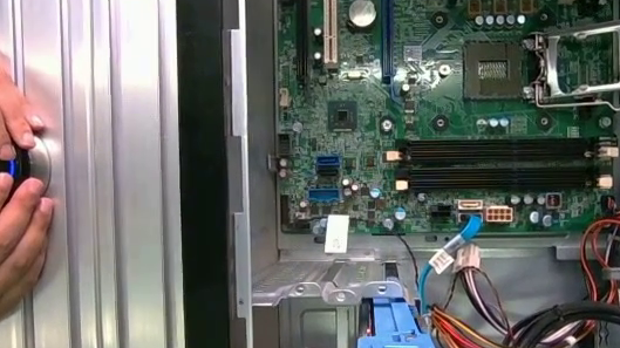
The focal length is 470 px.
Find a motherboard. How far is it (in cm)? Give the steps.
Location: (418, 125)
Edge pixels: (278, 80), (610, 80)
Apparent size = 610 - 278 = 332 px
Real size ≈ 24.0 cm
Distance = focal length · real size / apparent size = 470 · 24.0 / 332 = 34.0 cm
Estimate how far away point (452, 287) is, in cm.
34.8
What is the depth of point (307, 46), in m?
0.34
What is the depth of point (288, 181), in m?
0.34
